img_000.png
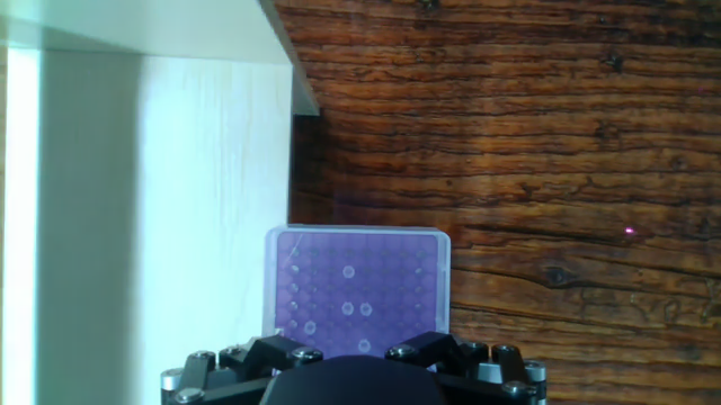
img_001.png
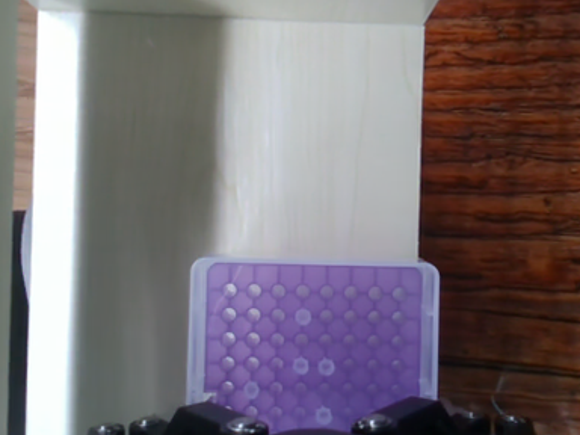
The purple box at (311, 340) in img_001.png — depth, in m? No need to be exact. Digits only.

0.24

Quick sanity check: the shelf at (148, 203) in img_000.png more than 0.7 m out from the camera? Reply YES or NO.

NO

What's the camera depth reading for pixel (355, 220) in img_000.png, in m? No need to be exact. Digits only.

0.58

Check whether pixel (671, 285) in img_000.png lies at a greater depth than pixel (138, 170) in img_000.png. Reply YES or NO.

YES

